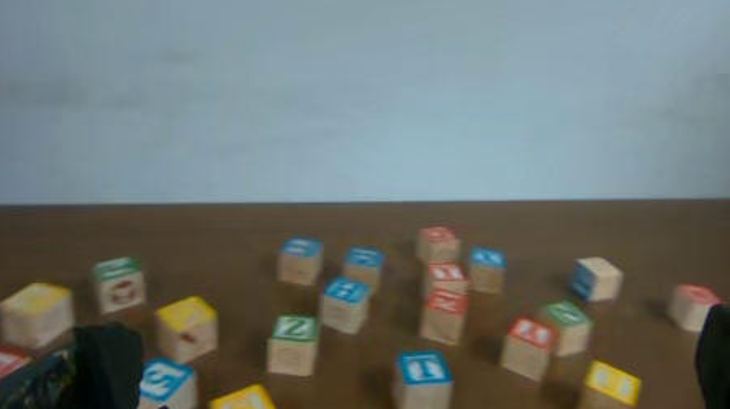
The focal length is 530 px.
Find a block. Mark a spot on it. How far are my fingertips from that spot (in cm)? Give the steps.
Where the fingertips would meet: at (398, 347), depth ≈ 9.5 cm
Block: at (185, 319), depth ≈ 37.8 cm
Forward = object depth − fingertip depth = 37.8 − 9.5 = 28.3 cm
Right of the fingertips ≈ -15.4 cm
Down from the fingertips ≈ 8.0 cm
Distance = √(forward² + right² + down²) = √(28.3² + (-15.4)² + 8.0²) = 33.2 cm
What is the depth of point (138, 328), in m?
0.41
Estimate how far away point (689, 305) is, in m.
0.49
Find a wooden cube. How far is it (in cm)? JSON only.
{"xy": [611, 386], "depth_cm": 36.3}
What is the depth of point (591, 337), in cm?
46.2
